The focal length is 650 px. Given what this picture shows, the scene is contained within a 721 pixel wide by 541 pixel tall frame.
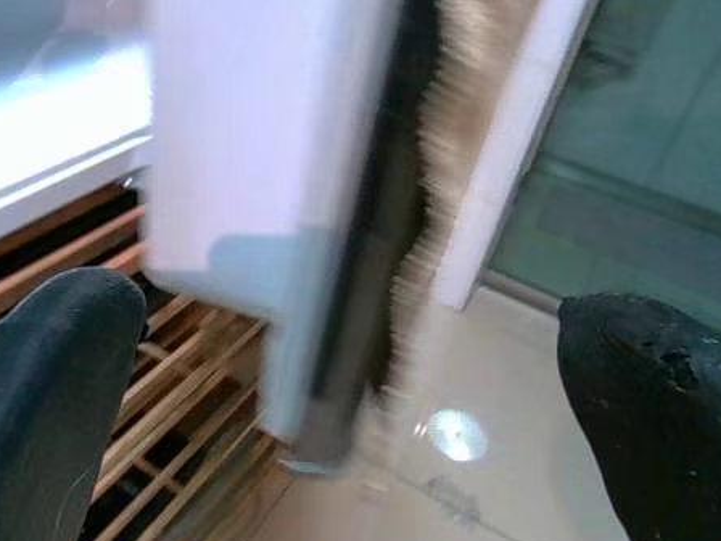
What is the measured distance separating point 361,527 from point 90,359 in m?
0.936

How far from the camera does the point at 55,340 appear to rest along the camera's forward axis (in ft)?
0.224

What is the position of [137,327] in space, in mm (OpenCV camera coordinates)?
(-33, 9, 95)

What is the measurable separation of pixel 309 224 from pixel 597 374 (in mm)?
92

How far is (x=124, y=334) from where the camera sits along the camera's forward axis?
8.8cm

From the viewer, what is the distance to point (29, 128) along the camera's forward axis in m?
0.364

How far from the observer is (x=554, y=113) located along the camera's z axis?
1275 mm

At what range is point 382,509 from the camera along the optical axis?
0.964 m

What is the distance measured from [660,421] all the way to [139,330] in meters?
0.070

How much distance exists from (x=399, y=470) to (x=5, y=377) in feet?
3.283

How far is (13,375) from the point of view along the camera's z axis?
0.064m

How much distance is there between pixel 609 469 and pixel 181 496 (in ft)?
2.393

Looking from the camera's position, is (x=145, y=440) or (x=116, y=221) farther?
(x=145, y=440)

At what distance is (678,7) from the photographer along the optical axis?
1.113 metres

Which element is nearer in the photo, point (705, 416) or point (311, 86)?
point (705, 416)

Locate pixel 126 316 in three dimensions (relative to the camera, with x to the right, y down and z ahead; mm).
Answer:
(-33, 6, 88)

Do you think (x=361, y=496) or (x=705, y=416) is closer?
(x=705, y=416)

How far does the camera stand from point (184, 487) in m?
0.741

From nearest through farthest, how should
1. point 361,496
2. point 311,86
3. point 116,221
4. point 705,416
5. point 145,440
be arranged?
point 705,416, point 311,86, point 116,221, point 145,440, point 361,496

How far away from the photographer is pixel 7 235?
1.203 feet

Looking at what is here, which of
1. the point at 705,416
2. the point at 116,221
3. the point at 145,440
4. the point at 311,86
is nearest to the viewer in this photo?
the point at 705,416

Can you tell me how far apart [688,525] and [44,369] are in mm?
72

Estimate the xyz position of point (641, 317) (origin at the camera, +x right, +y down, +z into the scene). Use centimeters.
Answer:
(3.5, 0.6, 8.7)
